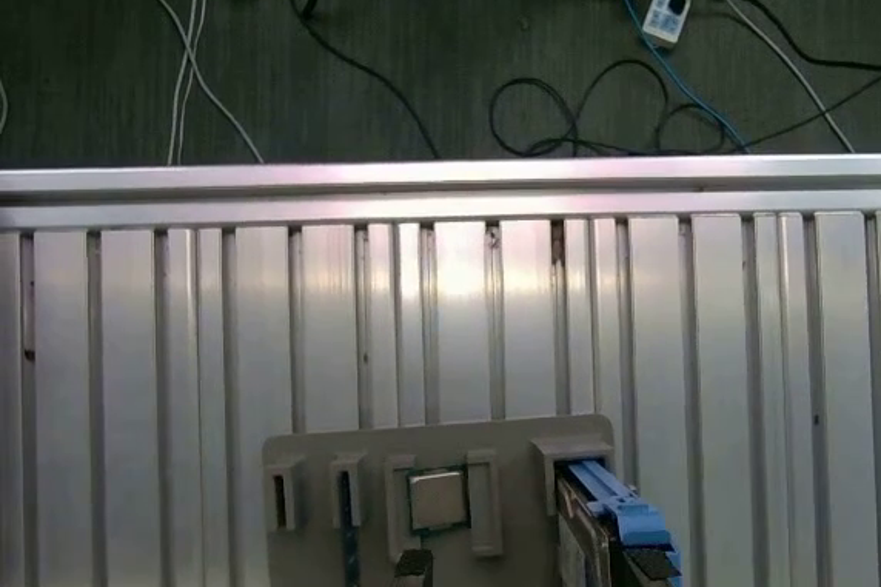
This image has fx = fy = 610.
Q1. Set the gripper width for the square silver chip: how wide is it in cm? Tell me briefly.
A1. Looks like 3.2 centimetres.

Q2. From where the camera stands, is the disk or the square silver chip closer? Answer in a sentence.
A2. The disk is the nearer one.

Q3. Give the 3D distance separating the square silver chip at pixel (435, 501) and the disk at pixel (599, 540). Report lengths in cm. Tell me briefly.
A3. About 14.4 centimetres, straight-line.

